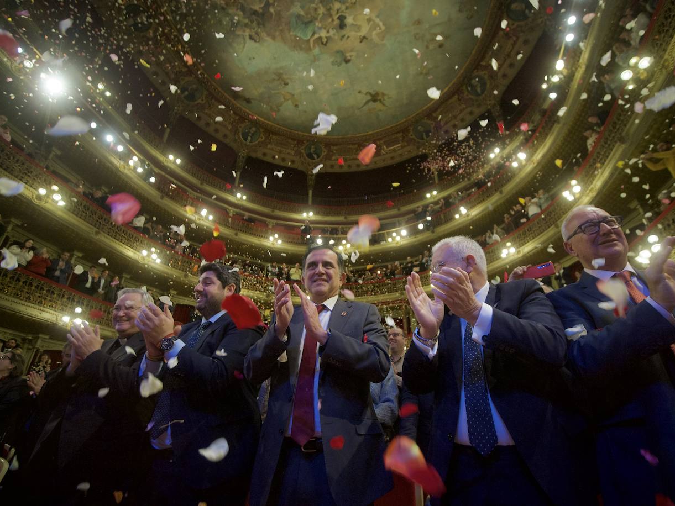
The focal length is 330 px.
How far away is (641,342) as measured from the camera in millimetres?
1192

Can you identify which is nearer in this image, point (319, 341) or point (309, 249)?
point (319, 341)

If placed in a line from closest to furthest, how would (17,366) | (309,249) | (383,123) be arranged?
1. (309,249)
2. (17,366)
3. (383,123)

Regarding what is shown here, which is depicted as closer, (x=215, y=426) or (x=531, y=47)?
(x=215, y=426)

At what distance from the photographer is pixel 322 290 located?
2.16 m

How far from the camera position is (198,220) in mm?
15251

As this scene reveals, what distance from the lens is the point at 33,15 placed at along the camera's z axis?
10.6 m

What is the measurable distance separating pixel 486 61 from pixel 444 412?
17376 millimetres

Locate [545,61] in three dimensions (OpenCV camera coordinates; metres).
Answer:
(8.33, -7.65, 13.07)

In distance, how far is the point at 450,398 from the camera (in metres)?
1.52

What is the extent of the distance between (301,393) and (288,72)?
53.6ft

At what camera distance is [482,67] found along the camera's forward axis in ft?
49.4

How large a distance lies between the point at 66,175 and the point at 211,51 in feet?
25.3

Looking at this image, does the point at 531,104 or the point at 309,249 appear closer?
the point at 309,249

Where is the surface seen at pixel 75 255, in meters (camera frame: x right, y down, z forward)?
(-8.95, 0.08, 11.78)

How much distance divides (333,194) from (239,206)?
212 inches

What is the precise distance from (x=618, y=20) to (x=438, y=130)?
30.3 ft

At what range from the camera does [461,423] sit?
1.45 m

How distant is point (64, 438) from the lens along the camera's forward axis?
2139mm

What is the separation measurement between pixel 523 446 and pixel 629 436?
39cm

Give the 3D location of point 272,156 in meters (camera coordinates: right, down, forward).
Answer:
(-3.66, -5.49, 19.06)

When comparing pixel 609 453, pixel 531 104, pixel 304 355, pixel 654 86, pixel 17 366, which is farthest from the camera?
pixel 531 104

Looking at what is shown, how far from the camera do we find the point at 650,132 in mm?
7253
